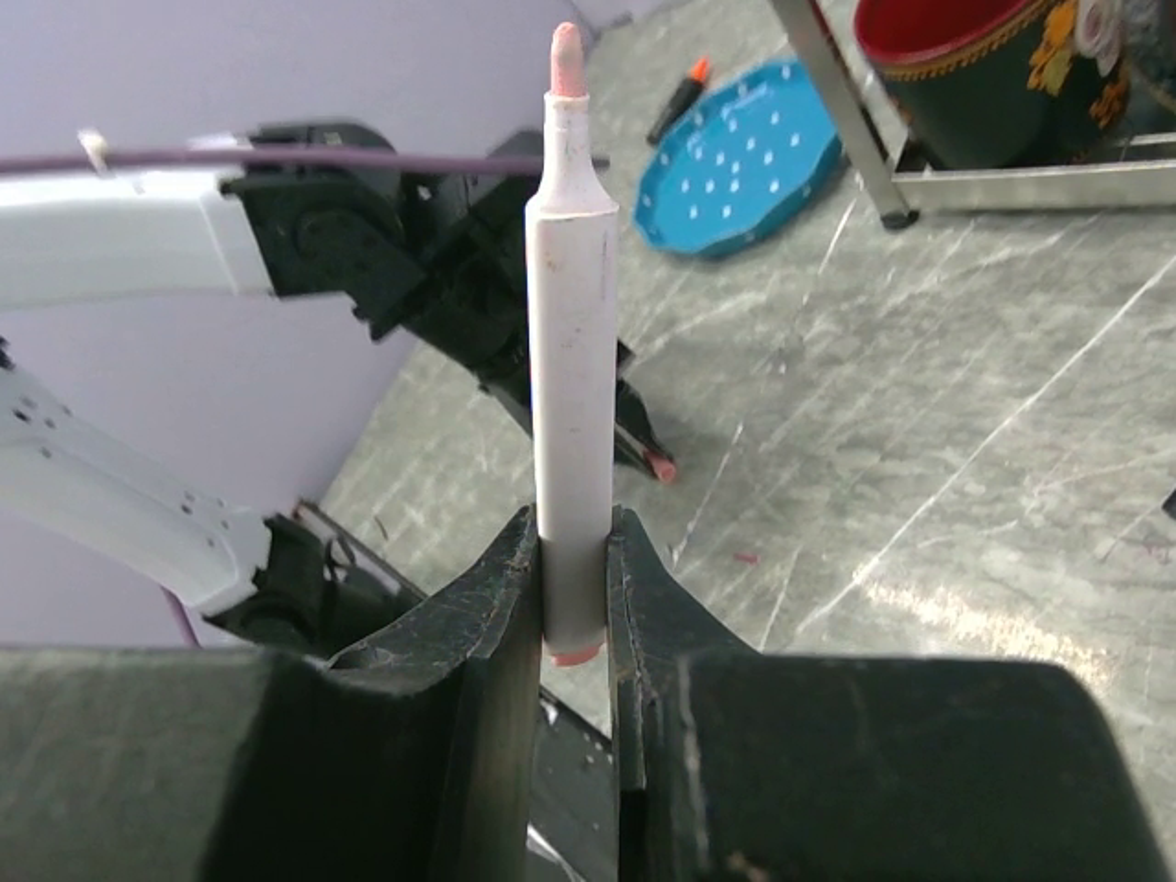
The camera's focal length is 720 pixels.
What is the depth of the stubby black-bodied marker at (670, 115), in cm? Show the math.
Real size ≈ 9.8 cm
Endpoints: (649, 144), (708, 65)
Apparent size = √((708 - 649)² + (144 - 65)²) = 99 px
Distance from the camera = focal length · real size / apparent size = 720 · 9.8 / 99 = 71.3 cm
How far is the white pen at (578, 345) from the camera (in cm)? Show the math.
Real size ≈ 1.2 cm
Endpoints: (530, 345), (614, 345)
Apparent size = 614 - 530 = 84 px
Distance from the camera = focal length · real size / apparent size = 720 · 1.2 / 84 = 10.3 cm
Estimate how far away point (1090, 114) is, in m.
0.359
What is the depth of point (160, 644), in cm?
77.5
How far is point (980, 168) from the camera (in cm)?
38.8
